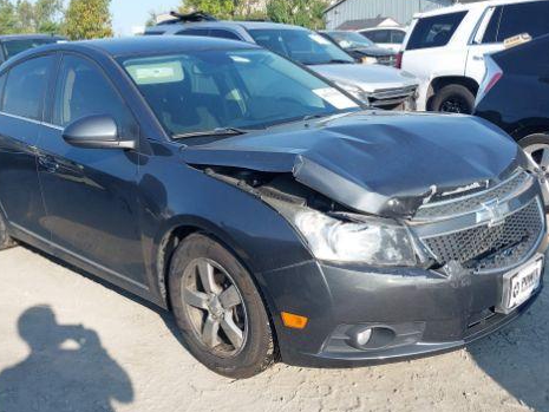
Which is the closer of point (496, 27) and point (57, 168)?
point (57, 168)

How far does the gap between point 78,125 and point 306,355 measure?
5.58 feet

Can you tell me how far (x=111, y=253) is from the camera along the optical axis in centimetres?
383

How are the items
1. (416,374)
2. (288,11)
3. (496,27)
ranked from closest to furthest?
1. (416,374)
2. (496,27)
3. (288,11)

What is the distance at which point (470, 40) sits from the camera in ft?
29.3

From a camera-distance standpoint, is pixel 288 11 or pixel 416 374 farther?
pixel 288 11

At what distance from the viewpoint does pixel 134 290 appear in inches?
149

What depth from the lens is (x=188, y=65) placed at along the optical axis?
404 centimetres

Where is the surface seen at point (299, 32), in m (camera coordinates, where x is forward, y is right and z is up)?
(9.77, 0.36, 2.55)

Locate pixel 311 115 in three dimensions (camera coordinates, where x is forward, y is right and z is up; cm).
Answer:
(396, 22, 54)

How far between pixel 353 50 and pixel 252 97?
9.37 m

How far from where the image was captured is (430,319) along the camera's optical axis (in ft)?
9.08

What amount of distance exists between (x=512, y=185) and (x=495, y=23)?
6.37 m

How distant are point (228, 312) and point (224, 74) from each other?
161 cm

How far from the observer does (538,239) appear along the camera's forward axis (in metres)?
3.27

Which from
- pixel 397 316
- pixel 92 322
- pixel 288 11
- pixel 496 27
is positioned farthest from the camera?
pixel 288 11

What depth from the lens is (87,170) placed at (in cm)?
382

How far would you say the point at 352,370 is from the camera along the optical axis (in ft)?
11.1

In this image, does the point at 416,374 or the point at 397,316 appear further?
the point at 416,374

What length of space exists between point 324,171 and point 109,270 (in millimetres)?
1747

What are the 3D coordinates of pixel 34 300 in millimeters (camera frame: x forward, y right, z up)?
(4494, -1652, -651)

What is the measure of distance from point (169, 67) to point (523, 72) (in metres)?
3.28

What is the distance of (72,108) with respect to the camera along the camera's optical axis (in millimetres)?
4151
